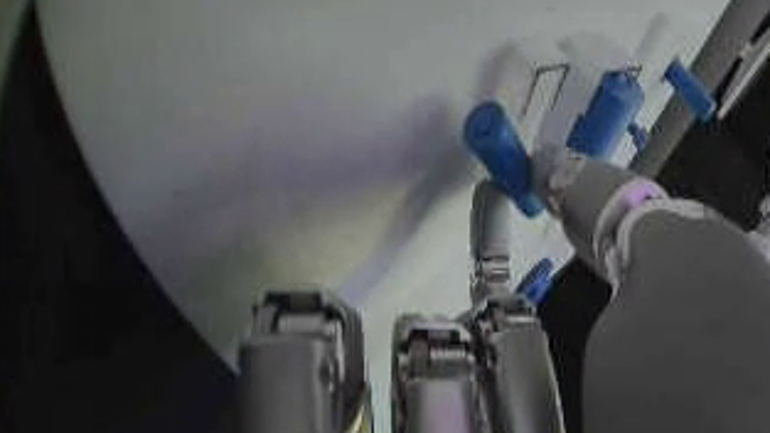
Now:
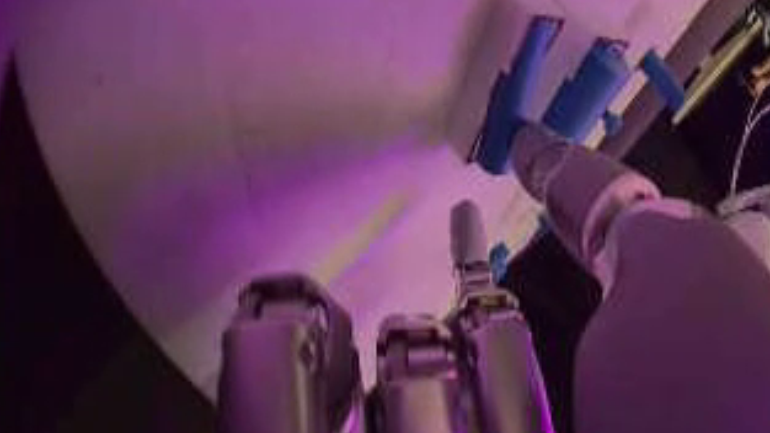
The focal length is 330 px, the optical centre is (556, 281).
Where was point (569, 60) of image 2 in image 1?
[583, 92]
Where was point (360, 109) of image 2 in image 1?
[395, 169]
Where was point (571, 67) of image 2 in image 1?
[585, 99]
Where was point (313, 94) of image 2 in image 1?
[354, 166]
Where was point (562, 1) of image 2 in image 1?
[570, 43]
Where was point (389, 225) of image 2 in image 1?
[432, 257]
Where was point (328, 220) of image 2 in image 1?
[376, 259]
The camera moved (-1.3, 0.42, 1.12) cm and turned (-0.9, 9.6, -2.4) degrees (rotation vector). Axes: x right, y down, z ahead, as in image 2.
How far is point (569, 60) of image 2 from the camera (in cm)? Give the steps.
In image 1: (583, 92)
Lens distortion: too large to triangulate
Depth by eye: about 11.6 cm
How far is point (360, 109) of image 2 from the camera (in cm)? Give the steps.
In image 1: (395, 169)
Lens distortion: too large to triangulate
Depth by eye: about 7.4 cm
